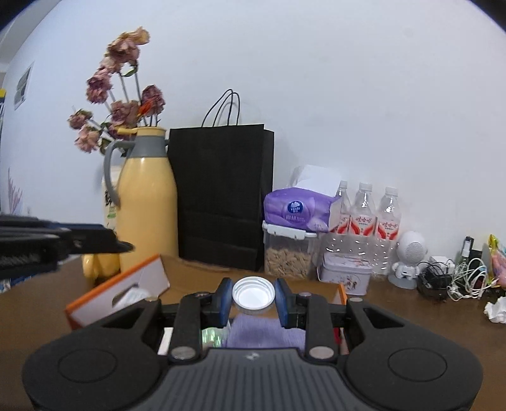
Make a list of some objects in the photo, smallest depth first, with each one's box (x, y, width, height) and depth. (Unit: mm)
1. purple cloth: [225, 314, 80, 37]; 252 mm
2. dried pink flower: [106, 33, 33, 32]; 296 mm
3. dried pink flower: [86, 67, 26, 37]; 383 mm
4. dried pink flower: [100, 56, 22, 18]; 391 mm
5. yellow thermos jug: [104, 127, 74, 145]; 415 mm
6. dried pink flower: [142, 85, 23, 31]; 428 mm
7. purple tissue pack: [264, 187, 77, 45]; 431 mm
8. dried pink flower: [111, 100, 28, 28]; 431 mm
9. dried pink flower: [75, 126, 26, 27]; 455 mm
10. clear plastic container: [262, 221, 57, 58]; 474 mm
11. clear plastic bottle: [376, 187, 26, 53]; 481 mm
12. clear plastic bottle: [349, 182, 27, 54]; 496 mm
13. dried pink flower: [67, 109, 26, 21]; 501 mm
14. black paper bag: [168, 124, 106, 146]; 503 mm
15. clear plastic bottle: [331, 180, 20, 54]; 511 mm

